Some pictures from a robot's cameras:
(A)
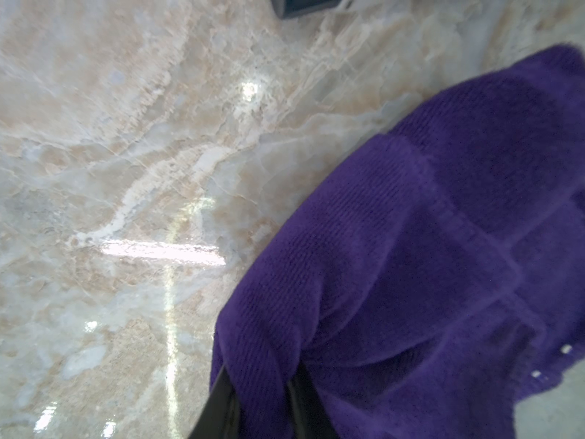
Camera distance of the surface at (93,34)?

Maybe 0.088 meters.

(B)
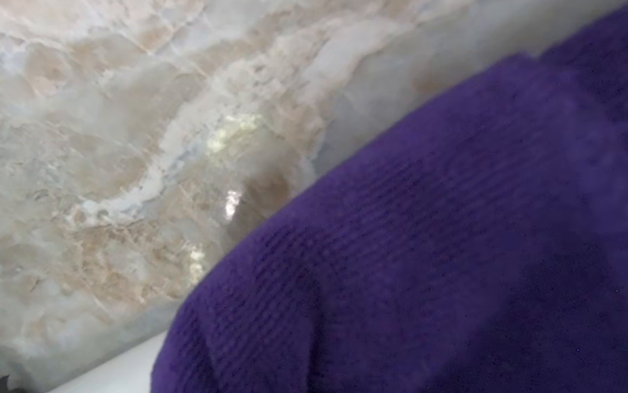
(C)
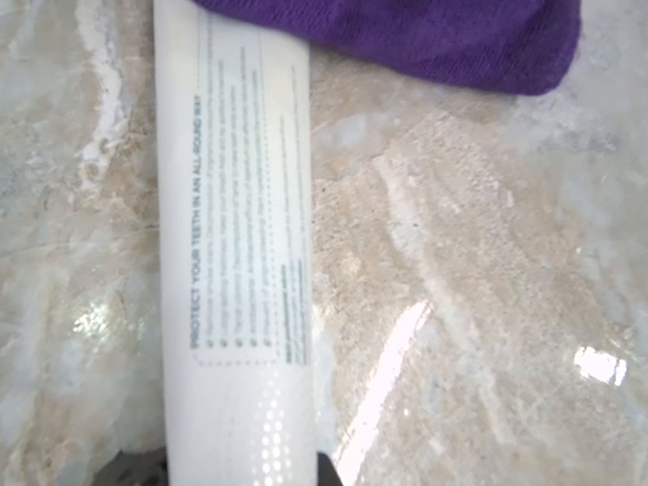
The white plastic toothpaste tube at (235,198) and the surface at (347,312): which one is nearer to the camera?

The white plastic toothpaste tube at (235,198) is nearer the lens.

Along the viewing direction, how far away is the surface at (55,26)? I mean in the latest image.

The depth is 0.106 meters.

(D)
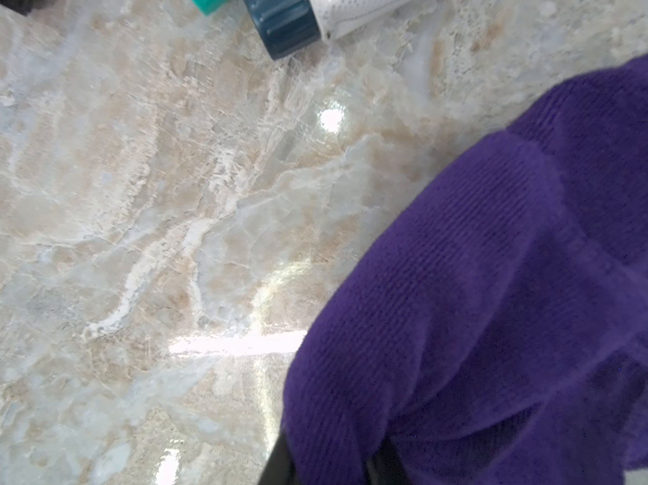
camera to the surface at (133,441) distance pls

The depth is 0.194 meters.

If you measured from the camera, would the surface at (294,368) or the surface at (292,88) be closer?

Looks like the surface at (294,368).

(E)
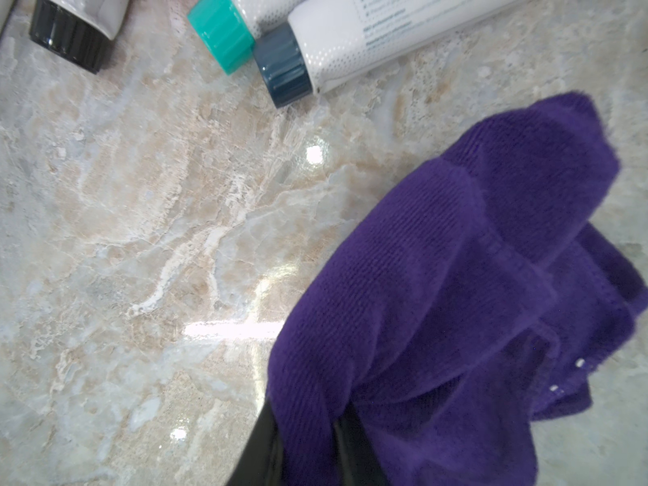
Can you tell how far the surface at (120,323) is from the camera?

Close to 0.181 meters.

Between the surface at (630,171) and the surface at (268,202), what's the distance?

roughly 0.182 meters

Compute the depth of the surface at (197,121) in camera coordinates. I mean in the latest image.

That's 0.152 meters.

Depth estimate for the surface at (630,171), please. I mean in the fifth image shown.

The camera is 0.137 meters from the surface at (630,171).

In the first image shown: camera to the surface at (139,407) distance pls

Depth: 0.151 meters.

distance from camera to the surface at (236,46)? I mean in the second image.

It's 0.087 meters away.

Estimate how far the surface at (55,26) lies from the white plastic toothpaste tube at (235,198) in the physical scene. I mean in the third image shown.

0.072 meters or so.

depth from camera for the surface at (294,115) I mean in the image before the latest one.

The camera is 0.143 meters from the surface at (294,115).

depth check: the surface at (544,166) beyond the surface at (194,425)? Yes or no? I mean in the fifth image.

No.

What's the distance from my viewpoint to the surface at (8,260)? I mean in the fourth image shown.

That's 0.179 meters.

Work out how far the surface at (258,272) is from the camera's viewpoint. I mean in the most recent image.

It's 0.166 meters away.

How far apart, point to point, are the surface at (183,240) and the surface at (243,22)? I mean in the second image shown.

Estimated: 0.054 meters.

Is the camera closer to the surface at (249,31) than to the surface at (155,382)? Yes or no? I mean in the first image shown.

Yes.

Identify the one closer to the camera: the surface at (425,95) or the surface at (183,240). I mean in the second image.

That's the surface at (425,95).

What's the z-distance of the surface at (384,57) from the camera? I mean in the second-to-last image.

That's 0.132 meters.

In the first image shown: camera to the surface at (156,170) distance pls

It's 0.106 meters away.

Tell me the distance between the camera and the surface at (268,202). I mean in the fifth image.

I'd estimate 0.157 meters.

